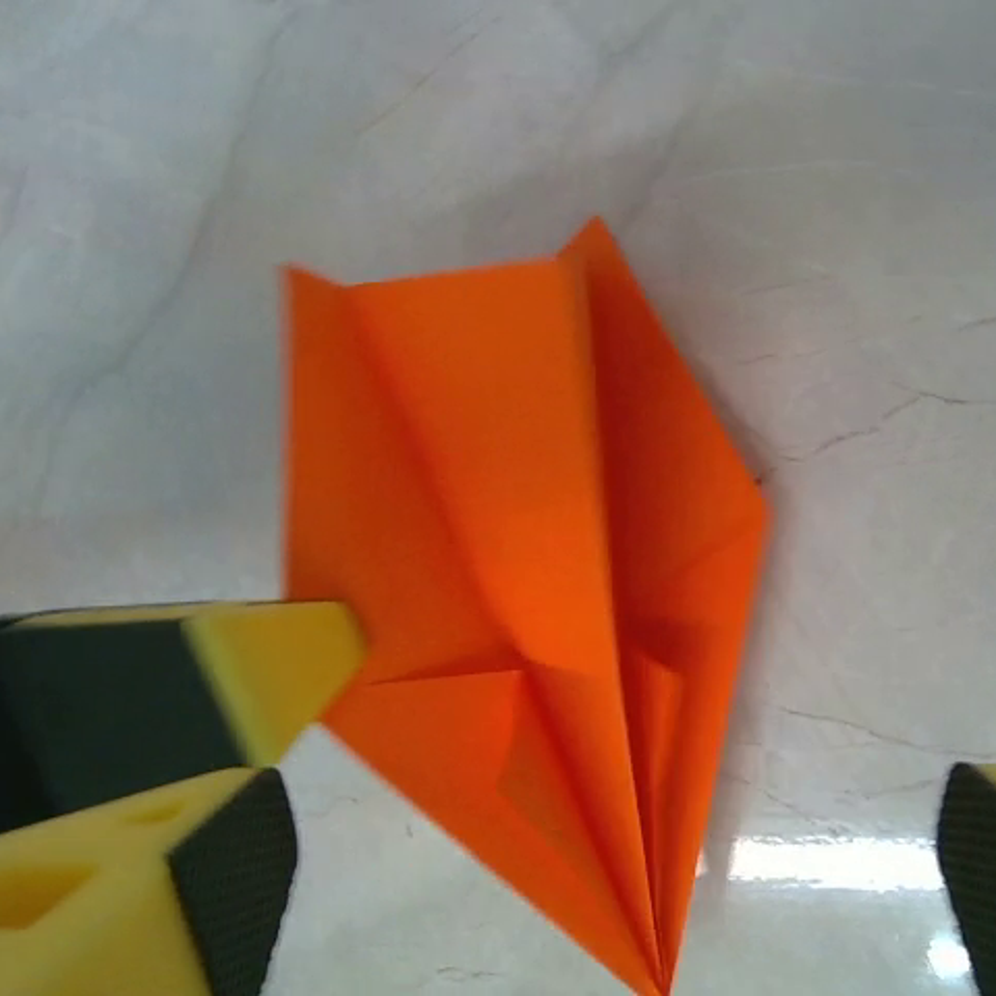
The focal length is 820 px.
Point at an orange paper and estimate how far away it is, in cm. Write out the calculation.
Position in the image: (526, 499)
Opposite edges: (523, 894), (528, 261)
Size in pixels = √((528 − 523)² + (894 − 261)²) = 633 px
Real size ≈ 15.4 cm
Depth = focal length × real size ÷ size in pixels = 820 × 15.4 ÷ 633 = 19.9 cm
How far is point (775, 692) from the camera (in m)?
0.213
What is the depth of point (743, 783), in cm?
22.0
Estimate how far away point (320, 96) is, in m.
0.284
